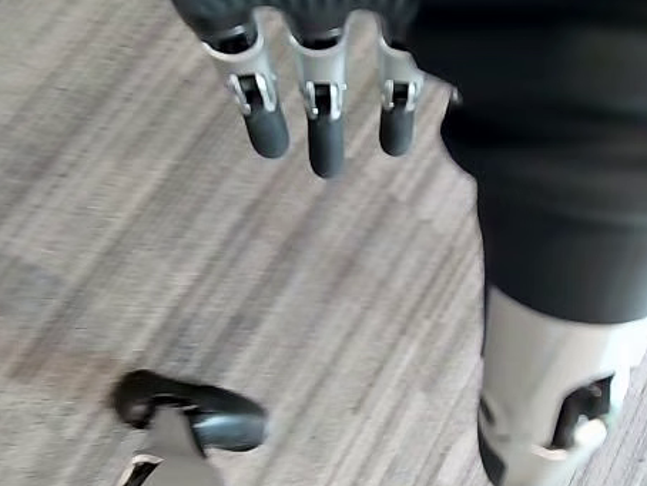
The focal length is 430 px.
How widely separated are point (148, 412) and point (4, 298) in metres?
0.207

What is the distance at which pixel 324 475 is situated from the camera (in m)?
0.652

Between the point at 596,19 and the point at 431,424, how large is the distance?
755 millimetres

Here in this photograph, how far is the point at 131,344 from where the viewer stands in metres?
0.572

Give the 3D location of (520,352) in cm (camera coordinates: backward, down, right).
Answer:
(-7.5, 2.0, 3.6)

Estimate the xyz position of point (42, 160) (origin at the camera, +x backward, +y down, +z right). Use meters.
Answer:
(-0.548, -0.097, -0.326)

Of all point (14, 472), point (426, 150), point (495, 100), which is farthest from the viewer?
point (426, 150)

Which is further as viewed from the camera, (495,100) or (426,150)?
(426,150)

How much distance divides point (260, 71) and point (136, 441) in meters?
0.567

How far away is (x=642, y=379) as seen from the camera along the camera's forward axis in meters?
0.902

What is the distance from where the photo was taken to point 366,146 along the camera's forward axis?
65.4 centimetres

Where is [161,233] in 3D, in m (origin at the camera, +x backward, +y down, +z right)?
(-0.579, -0.014, -0.203)

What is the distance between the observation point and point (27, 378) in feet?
1.784

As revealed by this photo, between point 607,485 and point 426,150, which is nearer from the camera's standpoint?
point 426,150

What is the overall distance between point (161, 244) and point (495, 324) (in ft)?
1.818

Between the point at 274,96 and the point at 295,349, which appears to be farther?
the point at 295,349

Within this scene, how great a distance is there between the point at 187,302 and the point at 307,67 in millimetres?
484

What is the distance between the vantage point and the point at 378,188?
66.2cm

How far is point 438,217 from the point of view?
27.53 inches

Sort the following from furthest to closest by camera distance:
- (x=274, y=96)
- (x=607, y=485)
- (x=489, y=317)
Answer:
(x=607, y=485), (x=274, y=96), (x=489, y=317)

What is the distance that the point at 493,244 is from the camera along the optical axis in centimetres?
6.7

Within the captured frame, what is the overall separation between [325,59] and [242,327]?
50.2 centimetres

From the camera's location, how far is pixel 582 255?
5.7 cm
